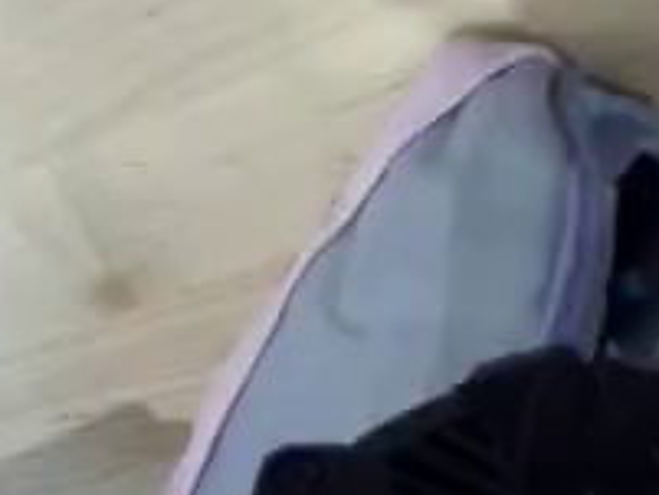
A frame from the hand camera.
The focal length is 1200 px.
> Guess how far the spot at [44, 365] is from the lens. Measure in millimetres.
358 mm
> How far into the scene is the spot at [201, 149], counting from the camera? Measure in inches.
12.5 in
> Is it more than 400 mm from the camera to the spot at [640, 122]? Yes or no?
no
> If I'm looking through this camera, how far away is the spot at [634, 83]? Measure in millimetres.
283 mm
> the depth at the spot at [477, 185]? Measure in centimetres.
24.0 cm
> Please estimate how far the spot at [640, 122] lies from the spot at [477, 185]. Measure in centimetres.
3.6 cm
